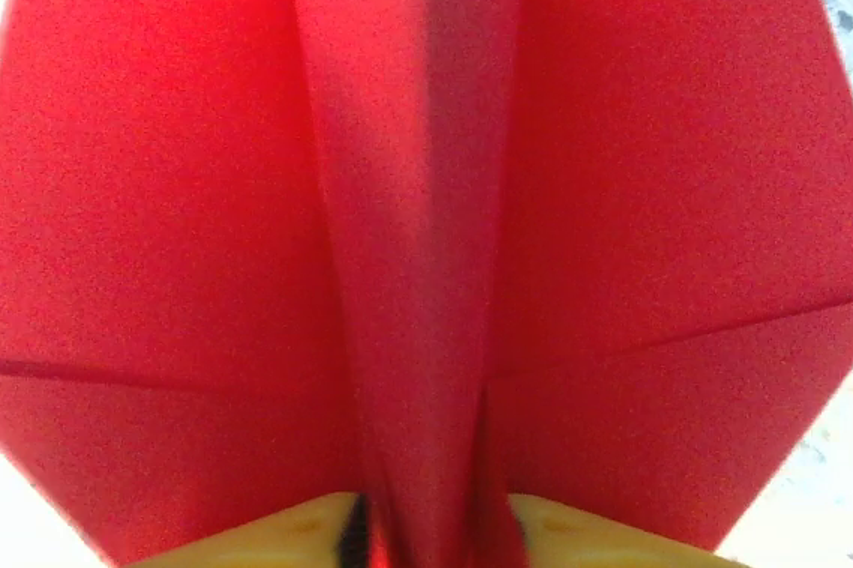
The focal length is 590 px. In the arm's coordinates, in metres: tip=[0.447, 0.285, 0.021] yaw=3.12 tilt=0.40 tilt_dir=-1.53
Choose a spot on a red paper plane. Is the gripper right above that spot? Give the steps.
Red paper plane: pixel (164, 210)
Where the gripper would land: (430, 522)
Error right in the image: about -0.037 m
Error up in the image: about 0.048 m
Image right, in the arm's axes = (cos(yaw), sin(yaw)) = (cos(3.12), sin(3.12)) = (-1.000, 0.022)
Image up, in the arm's axes = (-sin(yaw), cos(yaw)) = (-0.022, -1.000)
Move = error right * image right + error up * image up = -0.037 * (-1.000, 0.022) + 0.048 * (-0.022, -1.000) = (0.036, -0.049) m
Goal = tip + move = (0.447, 0.285) + (0.036, -0.049) = (0.483, 0.236) m
Length of the move = sqrt(0.036^2 + (-0.049)^2) = 0.061 m
Lined up (within 0.02 m)? 0.061 >= 0.02, so no
